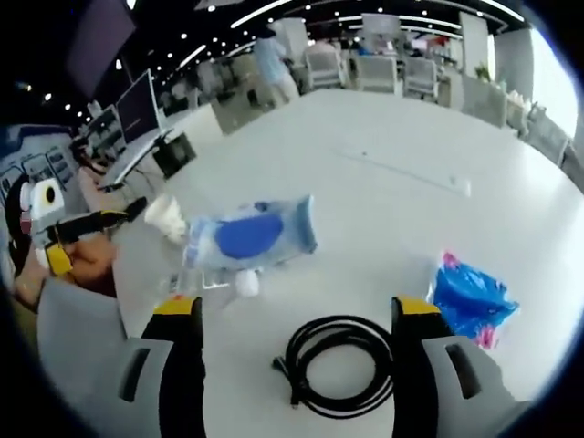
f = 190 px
Tell me the distance from the camera to the spot at (239,189). Answer in metres. Answer: 0.389 metres
need distance the spot at (307,72) to the spot at (239,189)
Answer in metres. Answer: 2.584 metres
For this image, determine the depth of the spot at (307,72). Answer in metres. Answer: 2.118 metres
Estimate how far the spot at (376,213) lies from the spot at (446,289) in the physical scene. Answer in metres. Answer: 0.154 metres
